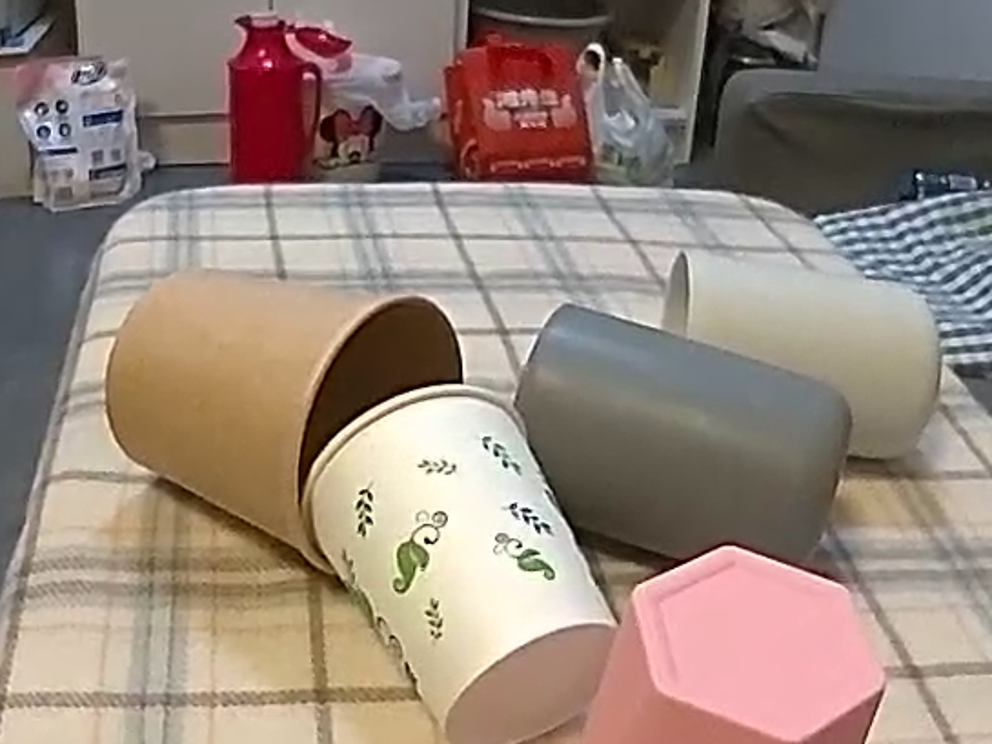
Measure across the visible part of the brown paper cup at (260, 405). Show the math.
True span: about 7.6 cm
Edges: (204, 502), (330, 288)
Span in the image = sqrt((330 - 204)^2 + (502 - 288)^2) = 248 px
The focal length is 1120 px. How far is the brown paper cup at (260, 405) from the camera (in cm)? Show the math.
Depth = focal length * true span / span in the image = 1120 * 7.6 / 248 = 34.3 cm
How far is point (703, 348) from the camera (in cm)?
34.6
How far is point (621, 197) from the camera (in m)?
0.62
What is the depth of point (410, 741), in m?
0.30
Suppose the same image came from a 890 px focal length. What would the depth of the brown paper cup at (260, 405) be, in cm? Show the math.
Depth = focal length * true span / span in the image = 890 * 7.6 / 248 = 27.3 cm
